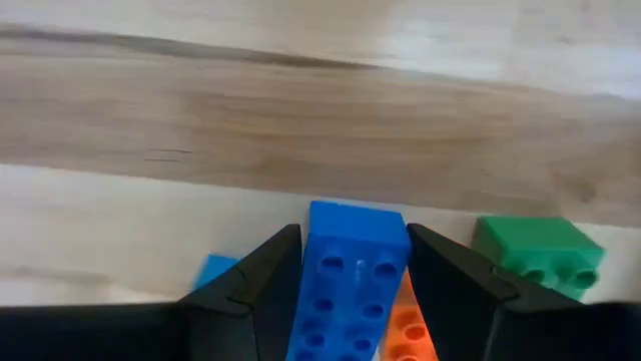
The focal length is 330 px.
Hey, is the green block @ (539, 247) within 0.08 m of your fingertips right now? yes
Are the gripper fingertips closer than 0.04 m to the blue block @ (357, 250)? yes
